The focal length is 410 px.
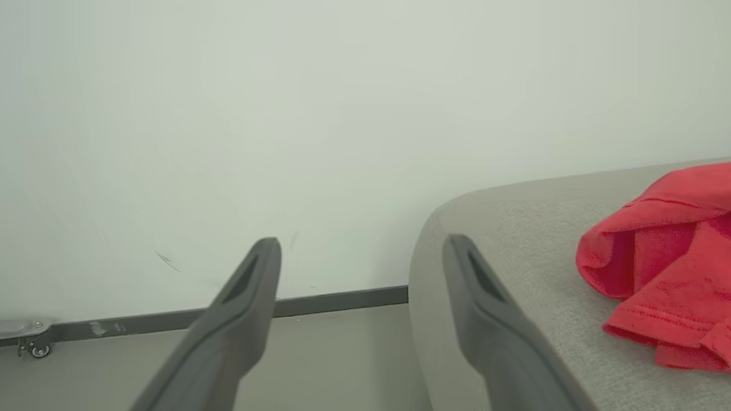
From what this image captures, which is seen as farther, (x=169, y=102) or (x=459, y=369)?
(x=169, y=102)

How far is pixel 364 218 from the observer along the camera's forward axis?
2.697 feet

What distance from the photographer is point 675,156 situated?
79.3 cm

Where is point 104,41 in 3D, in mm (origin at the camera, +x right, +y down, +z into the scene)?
(-418, -262, 675)

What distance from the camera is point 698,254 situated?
24.6cm

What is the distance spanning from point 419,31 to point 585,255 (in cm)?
49.0

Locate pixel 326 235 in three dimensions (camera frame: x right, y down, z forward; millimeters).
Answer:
(-77, 61, 833)

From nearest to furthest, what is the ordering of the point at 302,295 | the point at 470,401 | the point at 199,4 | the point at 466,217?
the point at 470,401 → the point at 466,217 → the point at 199,4 → the point at 302,295

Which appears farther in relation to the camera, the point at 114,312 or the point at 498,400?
the point at 114,312

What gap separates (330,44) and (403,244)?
1.293 feet

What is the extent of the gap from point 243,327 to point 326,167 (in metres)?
0.703

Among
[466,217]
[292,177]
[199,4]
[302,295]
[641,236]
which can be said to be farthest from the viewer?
[302,295]

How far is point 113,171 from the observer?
0.752 m

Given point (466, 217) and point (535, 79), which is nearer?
point (466, 217)

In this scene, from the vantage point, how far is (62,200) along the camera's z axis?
30.15 inches

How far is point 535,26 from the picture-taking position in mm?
697

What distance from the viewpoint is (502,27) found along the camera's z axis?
69.6 centimetres

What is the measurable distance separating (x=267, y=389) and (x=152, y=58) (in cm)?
60.3

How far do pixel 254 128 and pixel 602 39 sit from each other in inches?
23.00

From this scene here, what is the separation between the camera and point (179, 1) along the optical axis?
0.660 metres

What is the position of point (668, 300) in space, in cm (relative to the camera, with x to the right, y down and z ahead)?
(18.6, 5.8, 25.2)

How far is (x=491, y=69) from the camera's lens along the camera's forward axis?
72.2cm

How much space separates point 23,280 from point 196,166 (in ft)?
1.590
